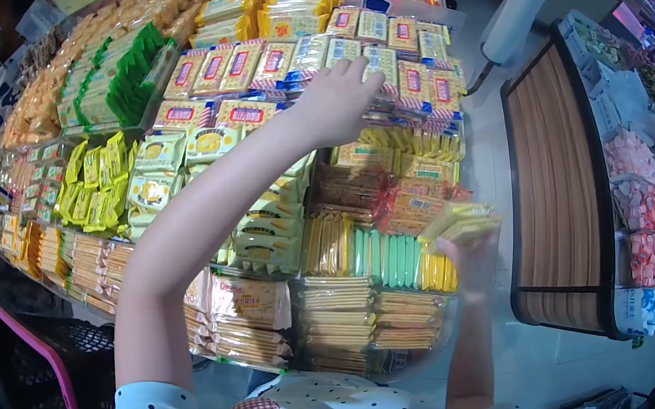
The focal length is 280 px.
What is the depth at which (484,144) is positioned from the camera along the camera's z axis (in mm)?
1529

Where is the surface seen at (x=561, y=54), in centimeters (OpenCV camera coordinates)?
(122.0, -86.2, 97.4)

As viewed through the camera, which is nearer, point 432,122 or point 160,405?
point 160,405

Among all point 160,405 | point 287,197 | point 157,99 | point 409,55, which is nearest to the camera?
point 160,405

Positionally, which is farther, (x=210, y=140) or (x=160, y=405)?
(x=210, y=140)

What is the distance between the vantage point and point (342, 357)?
1.563 ft

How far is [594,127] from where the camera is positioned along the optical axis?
30.74 inches

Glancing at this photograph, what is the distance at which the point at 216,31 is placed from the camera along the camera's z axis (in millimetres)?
482

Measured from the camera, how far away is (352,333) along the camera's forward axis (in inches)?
17.51

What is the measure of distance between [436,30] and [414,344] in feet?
2.330

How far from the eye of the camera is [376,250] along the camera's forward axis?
0.521 meters

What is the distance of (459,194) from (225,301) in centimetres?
45.8

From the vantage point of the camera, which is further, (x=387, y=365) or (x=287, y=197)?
(x=387, y=365)

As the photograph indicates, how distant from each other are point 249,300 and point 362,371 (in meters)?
0.262

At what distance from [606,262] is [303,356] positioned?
110.5 centimetres

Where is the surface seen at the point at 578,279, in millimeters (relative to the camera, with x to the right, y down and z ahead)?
(1038, 296, 801)

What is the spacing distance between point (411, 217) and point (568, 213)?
103.4cm

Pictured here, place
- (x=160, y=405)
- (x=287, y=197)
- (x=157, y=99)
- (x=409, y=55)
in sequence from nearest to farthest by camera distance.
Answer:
(x=160, y=405)
(x=287, y=197)
(x=157, y=99)
(x=409, y=55)

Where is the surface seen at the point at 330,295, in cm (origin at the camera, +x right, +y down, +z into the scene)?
(0.3, 14.7, 44.3)

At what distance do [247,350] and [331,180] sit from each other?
332mm

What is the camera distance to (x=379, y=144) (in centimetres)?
55.6

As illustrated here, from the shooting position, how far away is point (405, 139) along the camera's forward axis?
0.522m

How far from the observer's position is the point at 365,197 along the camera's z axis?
0.503 metres
